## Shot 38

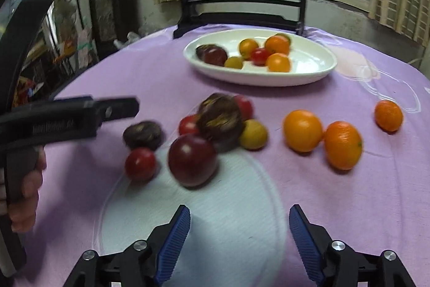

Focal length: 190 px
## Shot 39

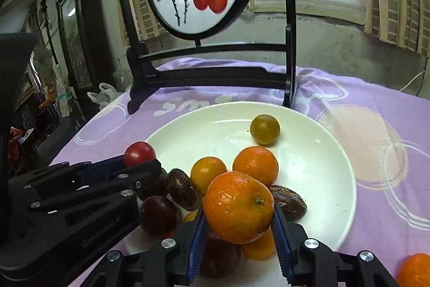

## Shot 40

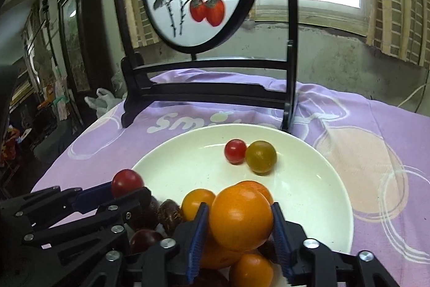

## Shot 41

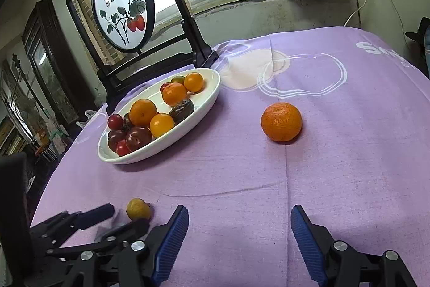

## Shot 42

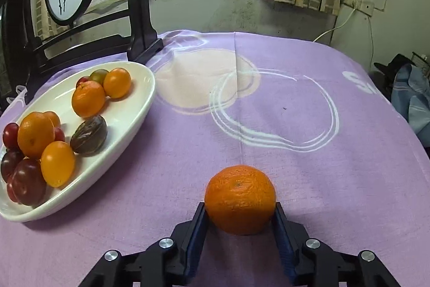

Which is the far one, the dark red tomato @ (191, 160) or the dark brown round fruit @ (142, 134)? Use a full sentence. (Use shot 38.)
Between the dark red tomato @ (191, 160) and the dark brown round fruit @ (142, 134), the one lying at greater depth is the dark brown round fruit.
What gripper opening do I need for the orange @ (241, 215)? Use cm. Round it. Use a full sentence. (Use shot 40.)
To grasp the orange @ (241, 215), the gripper must open about 4 cm.
